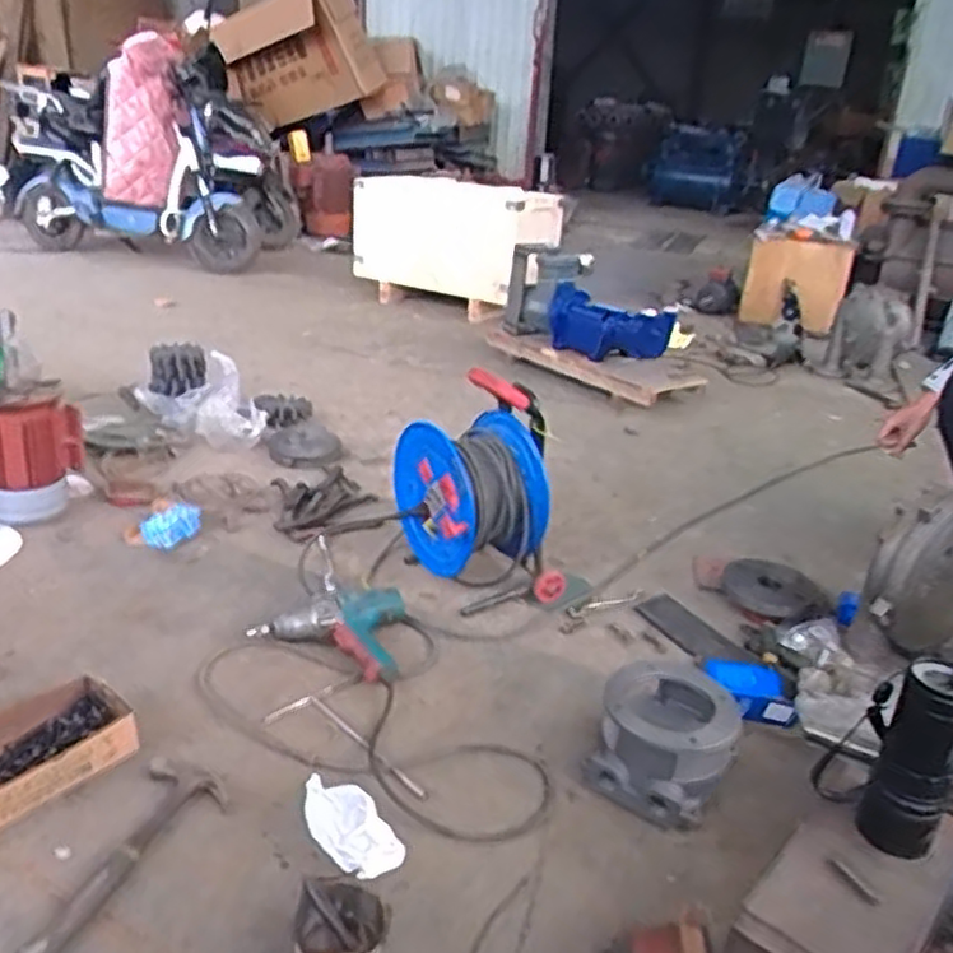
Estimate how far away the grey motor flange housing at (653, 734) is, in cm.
131.2
